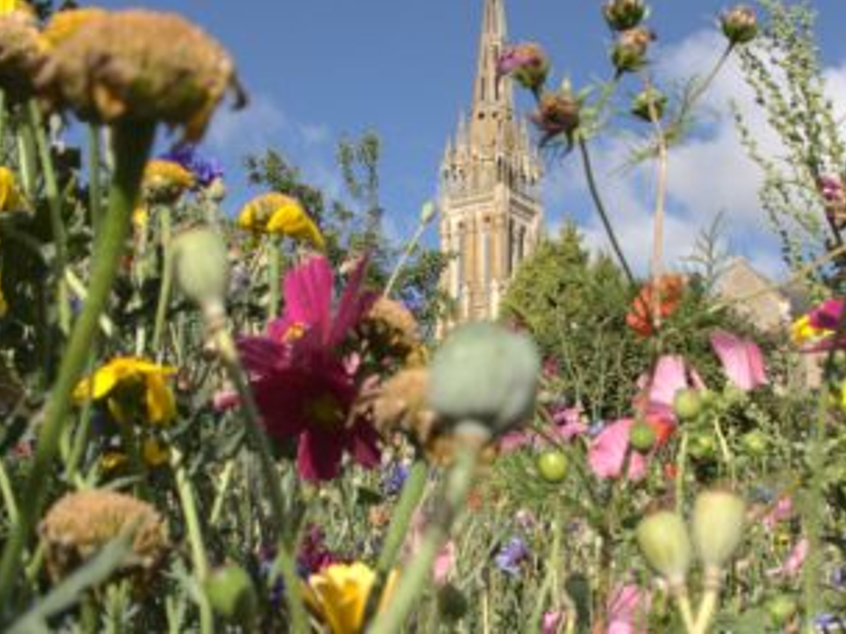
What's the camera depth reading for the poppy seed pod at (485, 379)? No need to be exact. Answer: 432 mm
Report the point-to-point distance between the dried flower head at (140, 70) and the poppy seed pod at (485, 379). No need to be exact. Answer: 122 mm
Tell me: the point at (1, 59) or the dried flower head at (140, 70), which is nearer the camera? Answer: The dried flower head at (140, 70)
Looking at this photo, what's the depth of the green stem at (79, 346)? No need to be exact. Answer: 474 mm
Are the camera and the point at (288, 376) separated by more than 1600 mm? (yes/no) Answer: No
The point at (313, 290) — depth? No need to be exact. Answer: 680 mm
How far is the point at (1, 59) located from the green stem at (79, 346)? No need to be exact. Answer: 183 mm
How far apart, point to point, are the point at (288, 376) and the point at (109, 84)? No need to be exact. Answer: 235 mm
